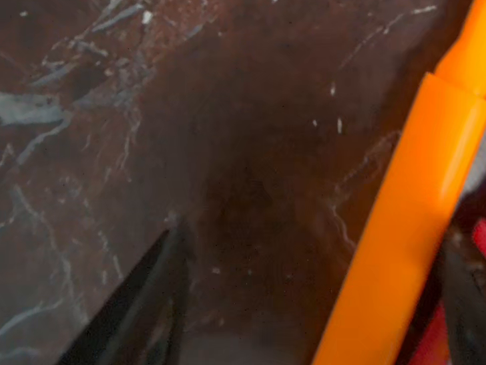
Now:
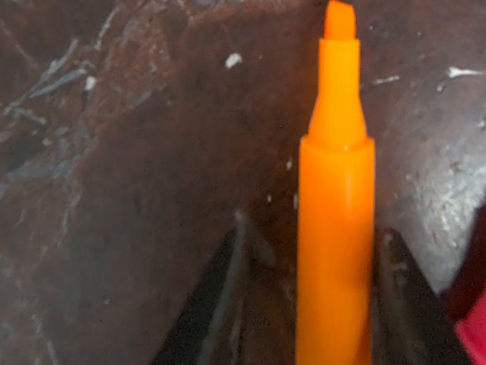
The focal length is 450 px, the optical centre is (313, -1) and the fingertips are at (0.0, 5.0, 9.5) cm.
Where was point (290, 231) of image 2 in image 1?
[334, 155]
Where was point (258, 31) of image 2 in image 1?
out of view
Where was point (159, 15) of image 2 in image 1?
out of view
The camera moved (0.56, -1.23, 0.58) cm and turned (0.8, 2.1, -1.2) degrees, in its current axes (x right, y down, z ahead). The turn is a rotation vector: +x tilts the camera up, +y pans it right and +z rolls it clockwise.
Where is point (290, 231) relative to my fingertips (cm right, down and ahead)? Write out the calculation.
In image 1: (334, 155)
Lens distortion: small
Without the rotation = (334, 155) rotated by (-0.8, -2.1, 1.2) degrees = (314, 162)
Disparity in y = 162 - 231 = -69 px
Pixels from centre = 162 - (-1) = 163 px
Depth = (focal length * move down - pixels from centre * move ahead) / disparity = (450 * (-1.23) - 163 * 0.58) / (-69) = (-553.5 - 94.54) / (-69) = -648.04 / (-69) = 9.4 cm
Right of the camera ~ -0.5 cm
Down from the camera ~ 4.5 cm
From the fingertips = (right, down, depth) - fingertips = (-0.5, 4.5, 9.4) - (0.0, 5.0, 9.5) = (-0.5, -0.5, -0.1) cm
Would the fingertips close on that exact spot? yes
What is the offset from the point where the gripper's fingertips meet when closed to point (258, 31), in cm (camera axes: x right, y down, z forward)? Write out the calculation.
In image 1: out of view, so can't triangulate
Estimated depth ~ 9.7 cm
Right of the camera = (x - centre x) * depth / focal length = (258 - 313) * 9.7 / 450 = -1.2 cm
Down from the camera = (y - centre y) * depth / focal length = (31 - (-1)) * 9.7 / 450 = 0.7 cm
From the fingertips = (right, down, depth) - fingertips = (-1.2, 0.7, 9.7) - (0.0, 5.0, 9.5) = (-1.2, -4.3, 0.2) cm
Would the fingertips close on that exact spot? no
